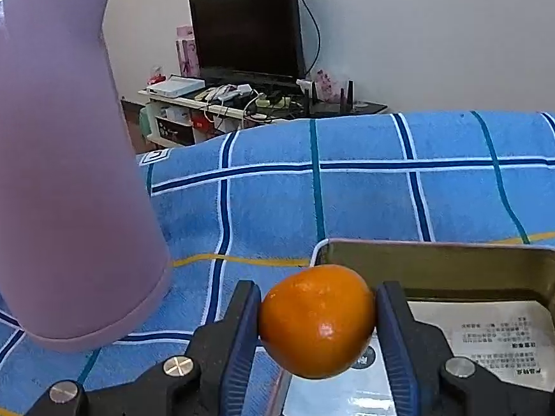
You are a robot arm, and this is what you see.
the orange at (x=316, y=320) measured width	1.4 inches
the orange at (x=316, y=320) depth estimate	4.0 inches
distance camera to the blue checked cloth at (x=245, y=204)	12.1 inches
